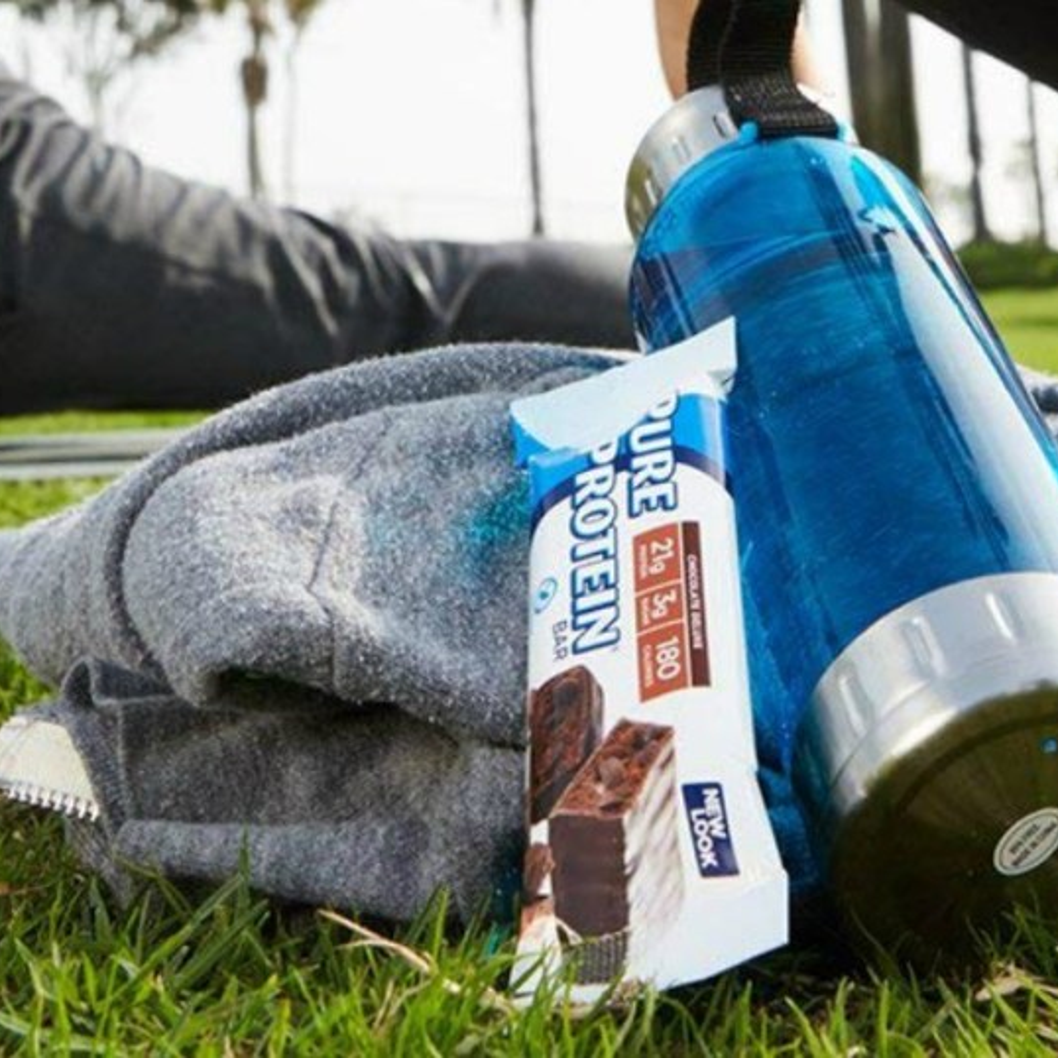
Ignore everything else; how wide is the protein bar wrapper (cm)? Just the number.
4.6

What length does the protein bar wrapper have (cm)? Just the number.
13.1

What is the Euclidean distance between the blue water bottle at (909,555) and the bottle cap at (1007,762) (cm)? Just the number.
5.8

